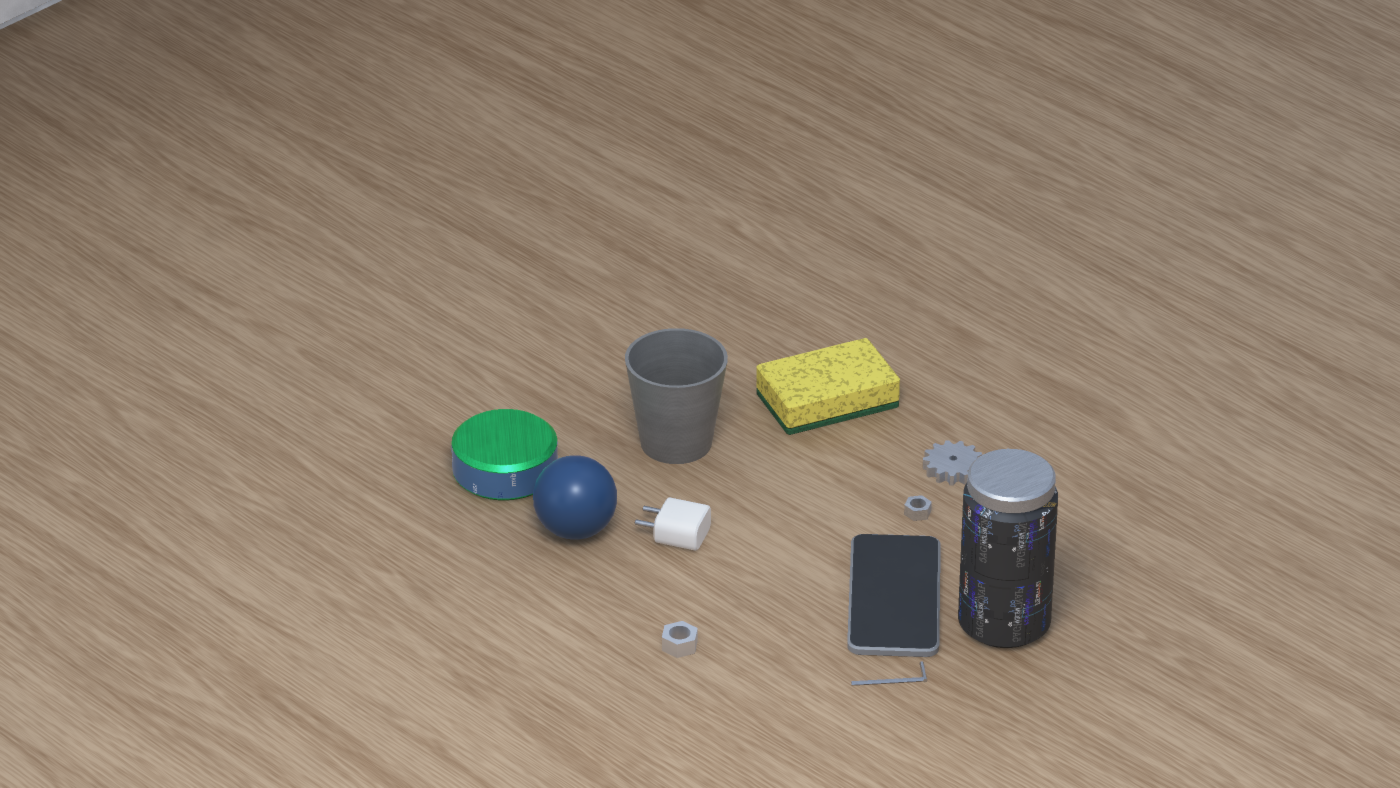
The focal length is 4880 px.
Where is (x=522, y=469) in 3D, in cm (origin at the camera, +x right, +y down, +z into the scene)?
(-14.1, 6.0, 388.8)

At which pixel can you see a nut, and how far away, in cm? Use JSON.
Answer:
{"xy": [917, 508], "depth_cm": 388.2}

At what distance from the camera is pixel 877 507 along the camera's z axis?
12.797 feet

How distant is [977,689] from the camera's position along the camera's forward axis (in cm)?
371.4

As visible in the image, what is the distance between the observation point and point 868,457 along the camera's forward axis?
12.976 feet

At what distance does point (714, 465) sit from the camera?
3945 millimetres

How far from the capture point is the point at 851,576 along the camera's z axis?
3.815 meters

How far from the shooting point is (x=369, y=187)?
427.6cm

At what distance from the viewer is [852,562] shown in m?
3.829

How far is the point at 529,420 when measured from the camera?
3.935 m

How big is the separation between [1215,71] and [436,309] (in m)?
0.791

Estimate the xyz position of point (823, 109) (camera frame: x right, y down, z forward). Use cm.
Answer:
(11.1, -25.5, 438.2)

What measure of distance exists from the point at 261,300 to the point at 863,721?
2.445 ft

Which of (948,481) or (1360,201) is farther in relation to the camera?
(1360,201)

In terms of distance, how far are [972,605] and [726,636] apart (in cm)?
19.2

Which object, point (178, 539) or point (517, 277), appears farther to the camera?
point (517, 277)

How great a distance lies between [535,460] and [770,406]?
222 mm

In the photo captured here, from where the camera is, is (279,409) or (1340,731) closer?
(1340,731)
